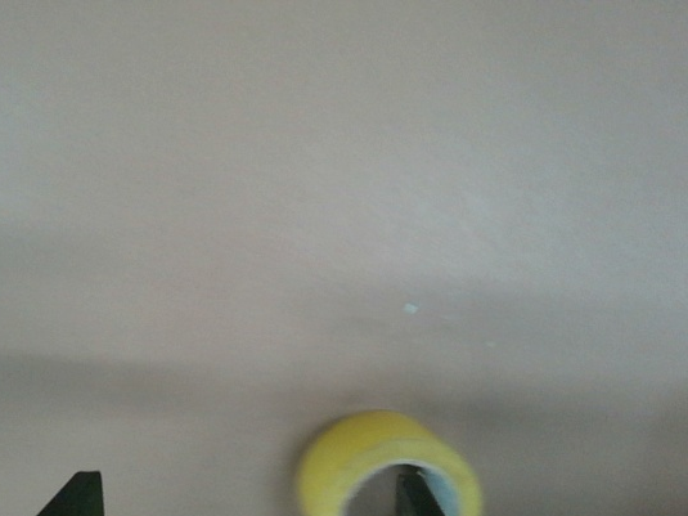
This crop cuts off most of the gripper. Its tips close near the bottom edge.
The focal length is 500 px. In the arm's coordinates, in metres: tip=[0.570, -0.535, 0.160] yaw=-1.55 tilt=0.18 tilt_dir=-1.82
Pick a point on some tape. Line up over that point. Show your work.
Tape: at (333, 496)
Spot straight below the gripper: (220, 378)
Offset right in the picture ≈ 0.061 m
Offset up in the picture ≈ -0.061 m
Picture right, in the arm's axes = (cos(yaw), sin(yaw)) = (cos(-1.55), sin(-1.55)) = (0.021, -1.000)
Picture up, in the arm's axes = (-sin(yaw), cos(yaw)) = (1.000, 0.021)
Move = offset right × picture right + offset up × picture up = 0.061 × (0.021, -1.000) + (-0.061) × (1.000, 0.021) = (-0.060, -0.062) m
Goal = tip + move = (0.570, -0.535) + (-0.060, -0.062) = (0.510, -0.597) m
Distance to move = √((-0.060)² + (-0.062)²) = 0.086 m
Lined up already (within 0.02 m)? 0.086 ≥ 0.02, so no
